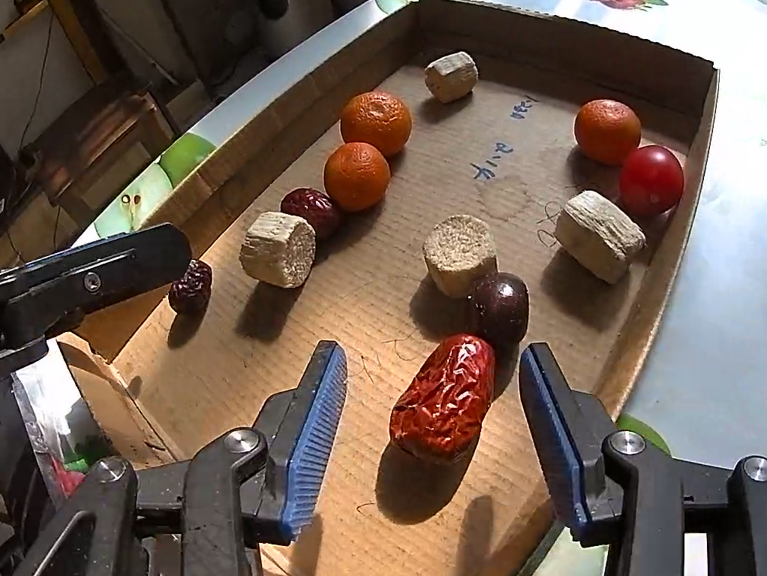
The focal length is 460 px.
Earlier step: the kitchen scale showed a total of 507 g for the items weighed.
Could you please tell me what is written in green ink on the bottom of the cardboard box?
The handwriting on the bottom of the box is actually in blue ink, not green.
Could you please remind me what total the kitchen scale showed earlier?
The kitchen scale showed a total of 507 g.
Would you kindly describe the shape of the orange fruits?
Round, roughly spherical
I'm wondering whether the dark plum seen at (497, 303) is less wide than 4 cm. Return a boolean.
True
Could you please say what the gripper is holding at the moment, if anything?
Nothing; its jaws are open
